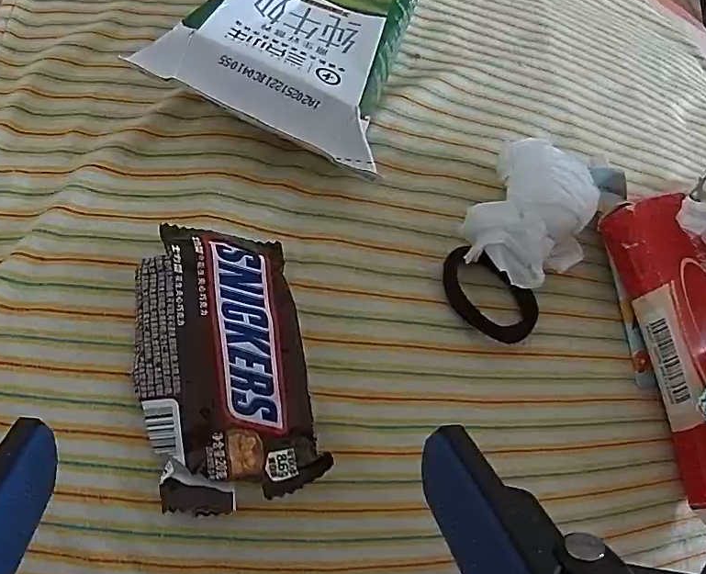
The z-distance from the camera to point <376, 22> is 22 cm.
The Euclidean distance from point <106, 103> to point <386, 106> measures 12 cm.
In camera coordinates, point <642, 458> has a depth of 21 cm.
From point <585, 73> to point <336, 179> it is 20 cm.
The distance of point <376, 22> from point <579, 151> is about 13 cm.
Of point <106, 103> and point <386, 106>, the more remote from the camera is point <386, 106>.
